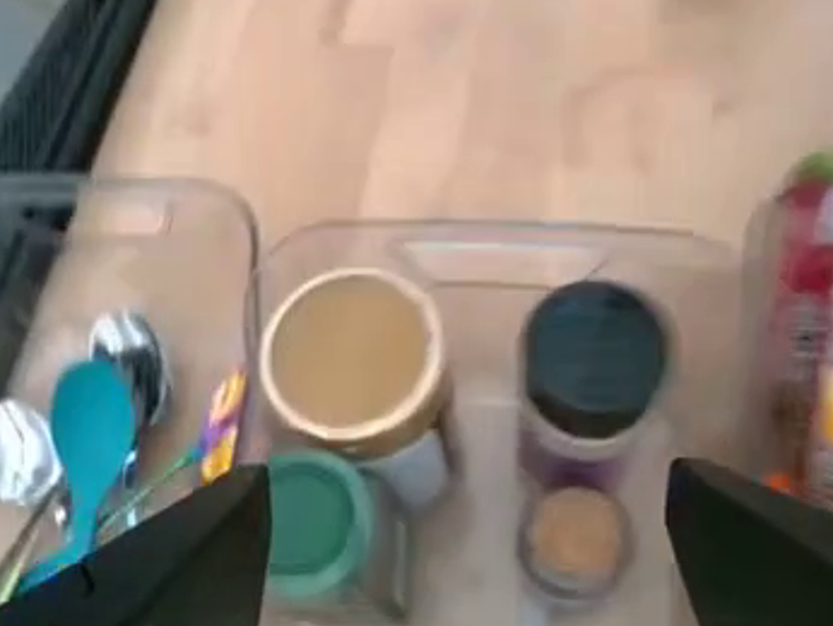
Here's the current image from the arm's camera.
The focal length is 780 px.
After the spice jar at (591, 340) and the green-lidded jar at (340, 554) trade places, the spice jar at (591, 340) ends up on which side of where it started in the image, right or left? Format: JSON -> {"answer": "left"}
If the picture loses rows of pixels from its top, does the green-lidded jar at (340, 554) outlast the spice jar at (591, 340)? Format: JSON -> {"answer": "yes"}
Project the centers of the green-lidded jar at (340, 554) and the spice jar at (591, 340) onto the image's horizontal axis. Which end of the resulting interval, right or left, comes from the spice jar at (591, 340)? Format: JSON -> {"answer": "right"}
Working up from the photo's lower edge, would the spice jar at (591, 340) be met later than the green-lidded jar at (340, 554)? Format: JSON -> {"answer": "yes"}
